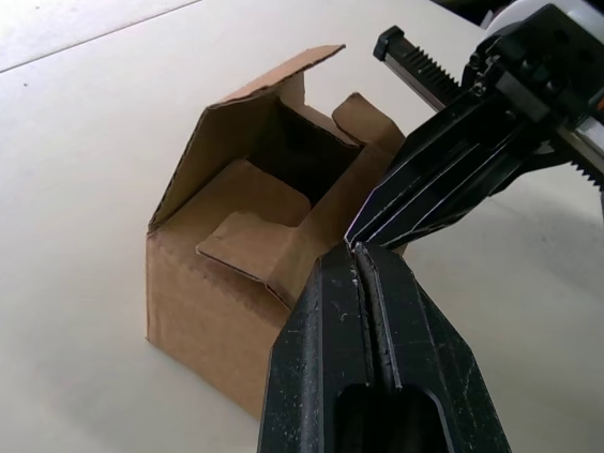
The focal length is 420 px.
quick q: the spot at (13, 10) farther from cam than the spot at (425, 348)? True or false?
true
